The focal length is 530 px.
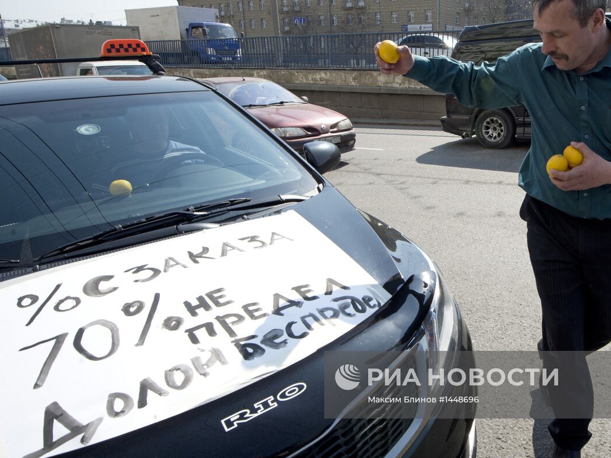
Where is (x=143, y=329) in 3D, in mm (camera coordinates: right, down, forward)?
(-451, 282, 1521)

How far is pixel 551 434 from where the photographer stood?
2.20 m

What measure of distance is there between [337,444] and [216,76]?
62.9ft

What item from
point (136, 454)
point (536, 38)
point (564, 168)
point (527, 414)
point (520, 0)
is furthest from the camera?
point (520, 0)

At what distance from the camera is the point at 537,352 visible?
10.0 feet

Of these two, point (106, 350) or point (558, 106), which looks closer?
point (106, 350)

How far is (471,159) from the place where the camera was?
850cm

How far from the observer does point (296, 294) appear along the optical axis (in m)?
1.70

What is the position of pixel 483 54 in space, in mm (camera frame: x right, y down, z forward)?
(2977, -2918, 8798)

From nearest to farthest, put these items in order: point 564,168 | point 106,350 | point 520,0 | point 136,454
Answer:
point 136,454, point 106,350, point 564,168, point 520,0

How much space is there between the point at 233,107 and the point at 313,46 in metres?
14.0

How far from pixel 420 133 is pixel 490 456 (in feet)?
33.7

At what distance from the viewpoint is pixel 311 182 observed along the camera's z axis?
2565 mm

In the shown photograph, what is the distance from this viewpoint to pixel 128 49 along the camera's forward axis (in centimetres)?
437

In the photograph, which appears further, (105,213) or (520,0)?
(520,0)

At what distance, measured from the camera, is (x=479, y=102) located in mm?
2229

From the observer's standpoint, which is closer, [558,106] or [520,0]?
[558,106]

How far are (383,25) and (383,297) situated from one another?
7118 cm

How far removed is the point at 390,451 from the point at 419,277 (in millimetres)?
692

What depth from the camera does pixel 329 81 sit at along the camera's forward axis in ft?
51.9

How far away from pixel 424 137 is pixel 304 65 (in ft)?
21.7

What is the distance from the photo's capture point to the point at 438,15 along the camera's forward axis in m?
62.3

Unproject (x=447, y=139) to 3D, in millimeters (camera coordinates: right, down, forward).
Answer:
(2881, -1822, 10723)
